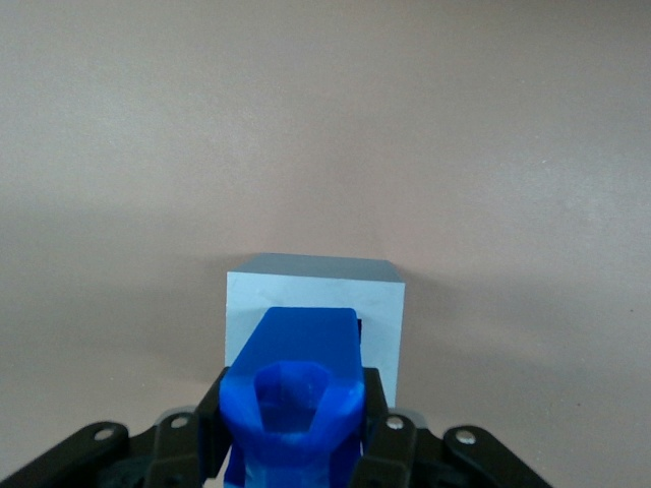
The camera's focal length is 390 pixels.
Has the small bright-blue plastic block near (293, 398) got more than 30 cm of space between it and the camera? Nope.
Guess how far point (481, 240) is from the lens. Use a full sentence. Point (481, 240) is at a depth of 27.2 cm.
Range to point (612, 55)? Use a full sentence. The distance between the lens and point (612, 55) is 25.7 cm.
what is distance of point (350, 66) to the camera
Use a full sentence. The image puts point (350, 66) at a depth of 26.2 cm.
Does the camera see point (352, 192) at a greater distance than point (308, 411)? Yep.
